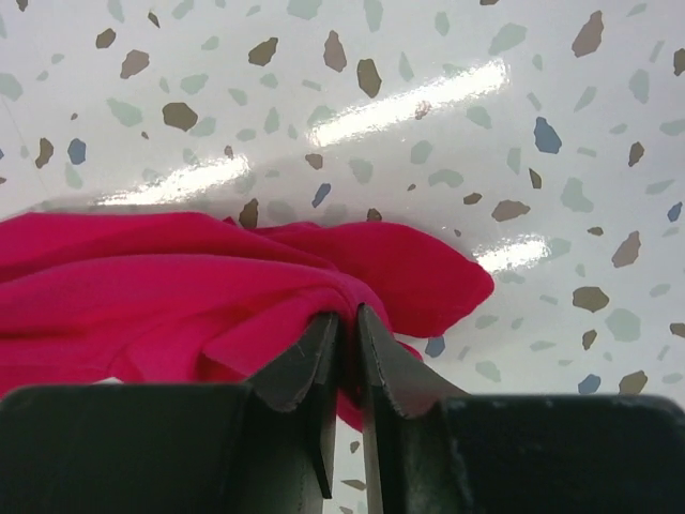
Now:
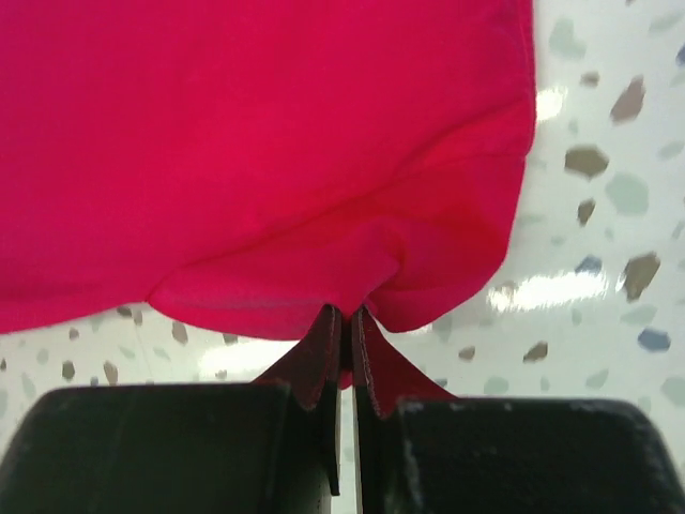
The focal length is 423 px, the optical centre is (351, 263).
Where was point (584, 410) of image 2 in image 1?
on the gripper
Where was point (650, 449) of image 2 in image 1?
on the gripper
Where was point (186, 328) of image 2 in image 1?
hidden
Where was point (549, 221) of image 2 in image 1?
[558, 346]
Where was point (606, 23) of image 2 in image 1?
[611, 183]
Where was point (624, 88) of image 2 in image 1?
[624, 239]
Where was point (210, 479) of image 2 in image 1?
on the gripper
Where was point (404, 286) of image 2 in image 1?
moved
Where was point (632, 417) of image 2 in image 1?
on the gripper
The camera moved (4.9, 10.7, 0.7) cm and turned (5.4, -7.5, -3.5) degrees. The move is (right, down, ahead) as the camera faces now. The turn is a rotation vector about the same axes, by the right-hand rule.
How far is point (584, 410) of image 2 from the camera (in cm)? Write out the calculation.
In image 1: it moves with the camera, so can't triangulate
Depth ≈ 3.3 cm
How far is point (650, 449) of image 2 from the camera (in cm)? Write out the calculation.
In image 1: it moves with the camera, so can't triangulate
Depth ≈ 3.1 cm
